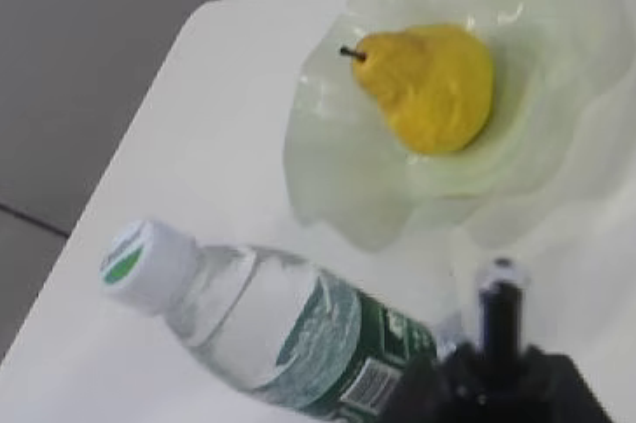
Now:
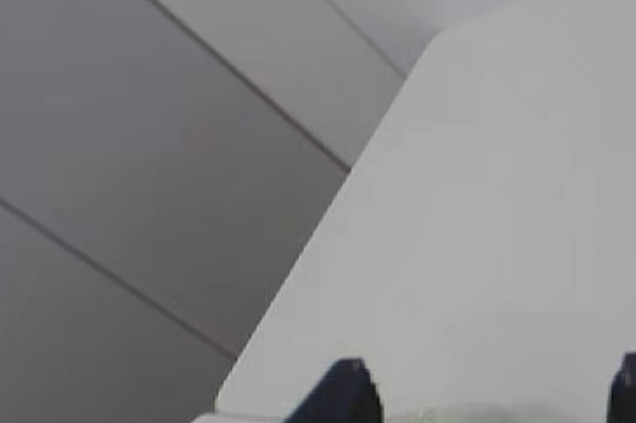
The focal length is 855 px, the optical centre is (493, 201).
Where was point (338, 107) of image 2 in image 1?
out of view
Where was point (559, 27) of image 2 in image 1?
out of view
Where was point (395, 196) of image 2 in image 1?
out of view
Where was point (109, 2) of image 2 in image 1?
out of view
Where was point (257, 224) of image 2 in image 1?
out of view
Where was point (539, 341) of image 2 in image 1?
out of view
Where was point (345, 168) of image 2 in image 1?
out of view
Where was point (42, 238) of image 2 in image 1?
out of view
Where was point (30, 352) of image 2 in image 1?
out of view
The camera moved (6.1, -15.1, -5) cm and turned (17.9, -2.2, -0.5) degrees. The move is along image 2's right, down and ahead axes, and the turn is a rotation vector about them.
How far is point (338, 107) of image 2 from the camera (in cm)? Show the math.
In image 1: out of view, so can't triangulate
Depth ~ 151.6 cm
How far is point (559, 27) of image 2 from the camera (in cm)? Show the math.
In image 1: out of view, so can't triangulate
Depth ~ 97.9 cm
